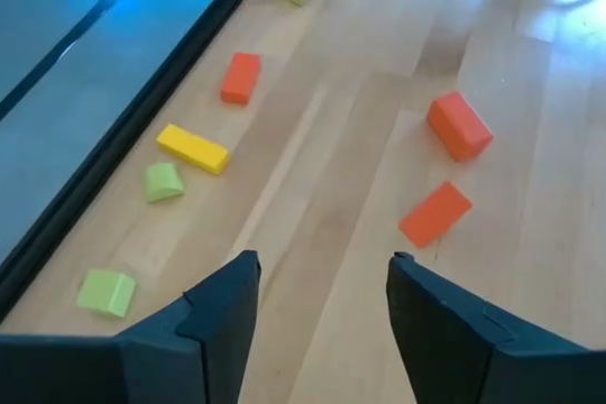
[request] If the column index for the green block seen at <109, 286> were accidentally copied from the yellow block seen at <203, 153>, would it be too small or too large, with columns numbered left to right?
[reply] too large
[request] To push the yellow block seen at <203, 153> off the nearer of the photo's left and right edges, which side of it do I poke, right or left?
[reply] right
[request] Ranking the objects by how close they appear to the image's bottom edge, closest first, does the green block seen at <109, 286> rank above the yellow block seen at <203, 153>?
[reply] yes
